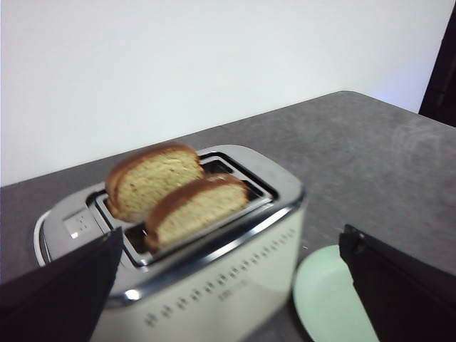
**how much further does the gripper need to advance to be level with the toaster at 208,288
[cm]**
Roughly 12.5cm ahead of the tips.

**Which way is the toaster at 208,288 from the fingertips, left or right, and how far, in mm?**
Maybe 23mm left.

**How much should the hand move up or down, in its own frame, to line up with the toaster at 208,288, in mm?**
It's 132mm down.

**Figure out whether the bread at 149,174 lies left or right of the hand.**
left

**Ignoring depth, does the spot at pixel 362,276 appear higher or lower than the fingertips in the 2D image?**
In the 2D image, the spot at pixel 362,276 appears lower than the fingertips.

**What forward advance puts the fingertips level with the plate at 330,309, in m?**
Something like 0.223m.

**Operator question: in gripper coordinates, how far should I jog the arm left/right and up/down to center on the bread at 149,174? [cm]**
It's 8.7cm left and 5.0cm down.

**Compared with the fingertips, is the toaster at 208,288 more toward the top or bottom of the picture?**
The toaster at 208,288 is nearer the bottom of the picture than the fingertips.

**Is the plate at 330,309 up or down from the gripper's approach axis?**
The gripper should go down.

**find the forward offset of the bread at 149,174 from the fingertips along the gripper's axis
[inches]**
The bread at 149,174 is 7.9in ahead.

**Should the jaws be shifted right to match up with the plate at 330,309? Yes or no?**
yes

